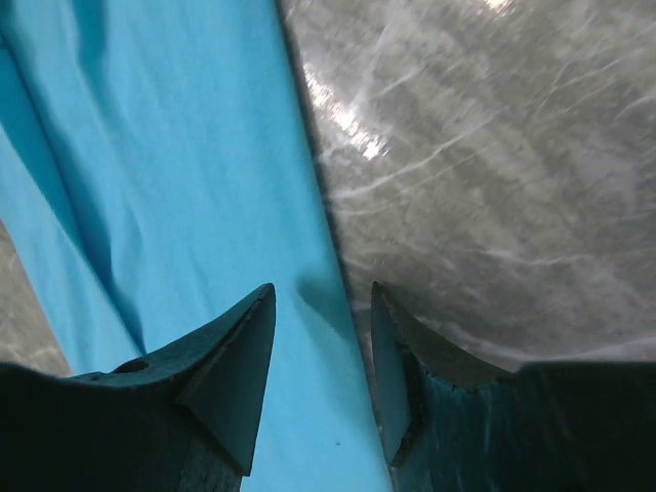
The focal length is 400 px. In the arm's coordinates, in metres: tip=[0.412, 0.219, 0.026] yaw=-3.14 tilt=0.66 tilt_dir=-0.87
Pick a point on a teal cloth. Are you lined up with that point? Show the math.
Teal cloth: at (160, 194)
Spot straight below the gripper: (329, 286)
Offset right in the picture ~ -0.087 m
Offset up in the picture ~ 0.025 m
Picture right, in the arm's axes = (cos(yaw), sin(yaw)) = (cos(-3.14), sin(-3.14)) = (-1.000, -0.002)
Picture up, in the arm's axes = (-sin(yaw), cos(yaw)) = (0.002, -1.000)
Move = offset right * picture right + offset up * picture up = -0.087 * (-1.000, -0.002) + 0.025 * (0.002, -1.000) = (0.087, -0.025) m
Target = tip + move = (0.412, 0.219) + (0.087, -0.025) = (0.499, 0.194) m
Distance to move = sqrt(0.087**2 + (-0.025)**2) = 0.091 m
Lined up (within 0.02 m)? 0.091 >= 0.02, so no
